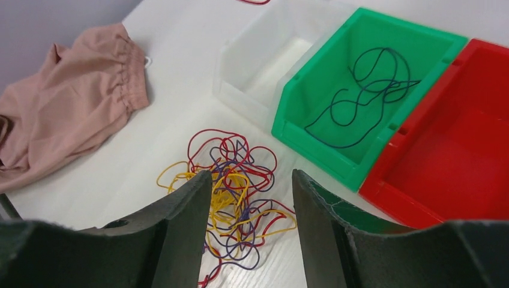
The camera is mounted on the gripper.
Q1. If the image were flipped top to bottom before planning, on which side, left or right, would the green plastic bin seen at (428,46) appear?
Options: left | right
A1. right

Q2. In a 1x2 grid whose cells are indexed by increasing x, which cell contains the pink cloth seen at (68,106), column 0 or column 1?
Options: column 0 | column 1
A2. column 0

